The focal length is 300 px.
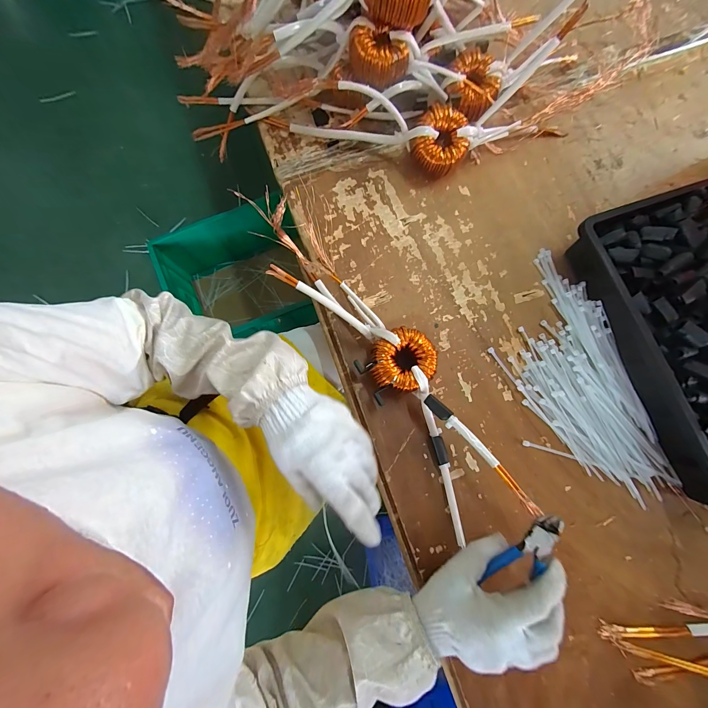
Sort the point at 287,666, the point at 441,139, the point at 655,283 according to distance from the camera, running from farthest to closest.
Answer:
the point at 441,139, the point at 655,283, the point at 287,666

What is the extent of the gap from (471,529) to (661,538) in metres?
0.22

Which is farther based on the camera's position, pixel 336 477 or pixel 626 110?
pixel 626 110

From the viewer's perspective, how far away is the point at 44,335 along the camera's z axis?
0.23 m

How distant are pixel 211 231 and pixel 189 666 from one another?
110.9cm

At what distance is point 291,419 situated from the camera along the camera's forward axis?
28.7cm

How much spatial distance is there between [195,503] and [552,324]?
0.46m

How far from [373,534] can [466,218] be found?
0.42 meters

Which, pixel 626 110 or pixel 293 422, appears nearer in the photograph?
pixel 293 422

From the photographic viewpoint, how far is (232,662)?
26.0cm

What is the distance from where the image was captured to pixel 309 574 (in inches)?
39.45

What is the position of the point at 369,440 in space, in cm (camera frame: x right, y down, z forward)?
(1.7, 9.6, 33.8)

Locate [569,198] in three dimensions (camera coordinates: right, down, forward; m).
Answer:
(0.314, -0.227, 0.443)

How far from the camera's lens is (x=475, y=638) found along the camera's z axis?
27.0 cm

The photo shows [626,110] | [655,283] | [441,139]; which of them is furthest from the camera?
[626,110]

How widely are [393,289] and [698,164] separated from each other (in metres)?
0.49

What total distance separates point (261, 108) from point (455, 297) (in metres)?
0.41

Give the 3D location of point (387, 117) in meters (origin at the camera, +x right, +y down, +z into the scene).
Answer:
(0.052, -0.362, 0.464)

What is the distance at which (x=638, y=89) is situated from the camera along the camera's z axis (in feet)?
1.55

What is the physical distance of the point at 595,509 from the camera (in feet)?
1.20

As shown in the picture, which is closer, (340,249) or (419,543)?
(419,543)

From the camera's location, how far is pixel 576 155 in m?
0.46

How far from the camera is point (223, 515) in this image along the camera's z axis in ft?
0.92
